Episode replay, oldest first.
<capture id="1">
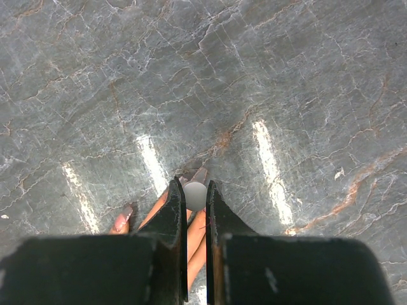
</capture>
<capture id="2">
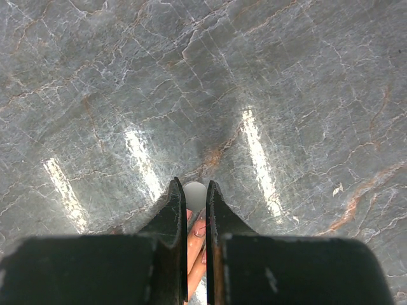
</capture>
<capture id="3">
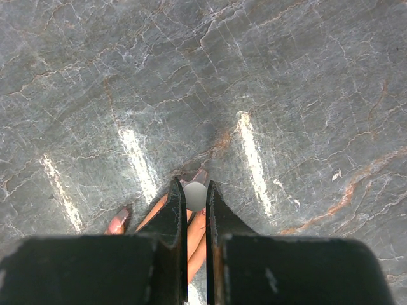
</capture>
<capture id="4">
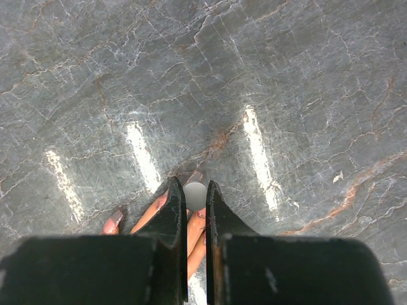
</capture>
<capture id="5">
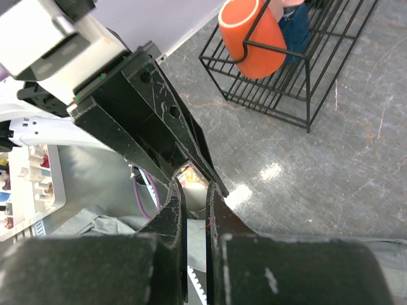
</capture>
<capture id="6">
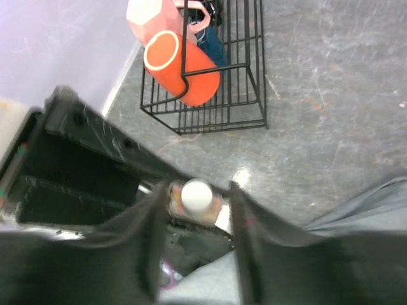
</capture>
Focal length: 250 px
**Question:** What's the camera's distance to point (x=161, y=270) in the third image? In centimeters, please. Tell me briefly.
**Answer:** It's 4.3 centimetres away.

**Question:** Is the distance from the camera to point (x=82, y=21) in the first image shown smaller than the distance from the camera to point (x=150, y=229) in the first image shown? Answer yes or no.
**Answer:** no

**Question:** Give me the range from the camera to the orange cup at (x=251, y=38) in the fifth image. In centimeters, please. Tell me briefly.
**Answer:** 31.9 centimetres from the camera.

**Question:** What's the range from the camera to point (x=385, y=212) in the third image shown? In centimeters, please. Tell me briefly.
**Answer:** 20.8 centimetres, roughly.

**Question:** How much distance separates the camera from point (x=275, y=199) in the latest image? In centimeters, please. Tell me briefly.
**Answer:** About 47.5 centimetres from the camera.

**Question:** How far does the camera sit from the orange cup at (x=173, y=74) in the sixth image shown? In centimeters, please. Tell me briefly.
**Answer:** Somewhere near 32.9 centimetres.

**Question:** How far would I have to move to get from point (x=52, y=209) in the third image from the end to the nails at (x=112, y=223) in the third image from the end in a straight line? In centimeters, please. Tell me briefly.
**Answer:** About 6.4 centimetres.

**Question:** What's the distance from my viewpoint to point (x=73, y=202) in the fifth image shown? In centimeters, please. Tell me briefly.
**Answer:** Approximately 67.6 centimetres.

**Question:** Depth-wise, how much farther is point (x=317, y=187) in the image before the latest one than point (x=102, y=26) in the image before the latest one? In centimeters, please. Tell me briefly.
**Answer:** by 29.5 centimetres

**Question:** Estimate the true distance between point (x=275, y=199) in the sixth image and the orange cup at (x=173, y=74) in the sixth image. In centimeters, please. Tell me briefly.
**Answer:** About 30.1 centimetres apart.

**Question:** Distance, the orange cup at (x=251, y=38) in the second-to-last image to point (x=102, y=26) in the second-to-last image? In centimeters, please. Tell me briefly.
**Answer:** It comes to 21.4 centimetres.

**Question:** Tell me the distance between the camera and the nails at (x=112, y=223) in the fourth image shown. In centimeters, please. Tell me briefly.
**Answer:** The depth is 20.0 centimetres.

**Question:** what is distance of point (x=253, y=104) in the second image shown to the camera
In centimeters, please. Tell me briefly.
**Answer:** I'd estimate 17.1 centimetres.

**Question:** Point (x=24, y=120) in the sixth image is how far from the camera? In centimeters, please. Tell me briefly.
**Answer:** It's 13.2 centimetres away.

